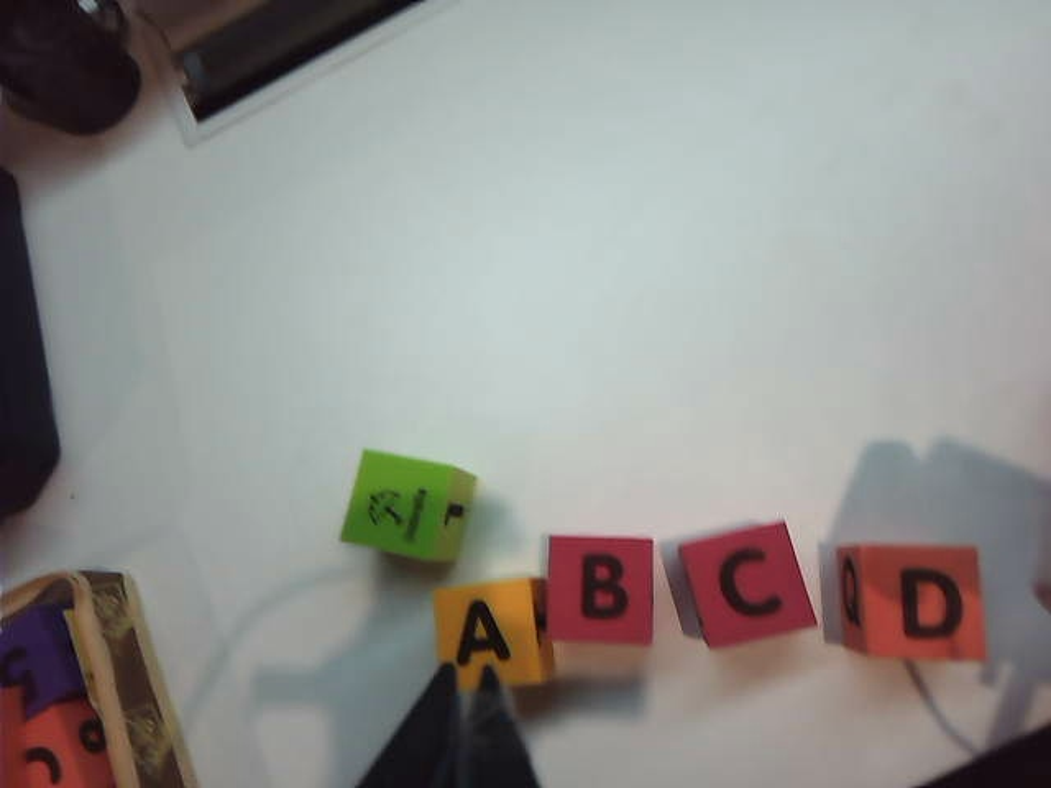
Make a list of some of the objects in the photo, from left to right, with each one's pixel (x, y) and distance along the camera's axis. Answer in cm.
black object: [28, 434]; 46.1 cm
purple letter block: [36, 650]; 40.1 cm
red letter block: [63, 746]; 38.6 cm
black object: [64, 68]; 49.6 cm
black object: [278, 36]; 53.6 cm
green block: [417, 509]; 38.6 cm
yellow letter block: [496, 624]; 36.4 cm
red letter block: [600, 588]; 35.5 cm
red letter block: [748, 583]; 34.6 cm
red letter block: [895, 600]; 33.8 cm

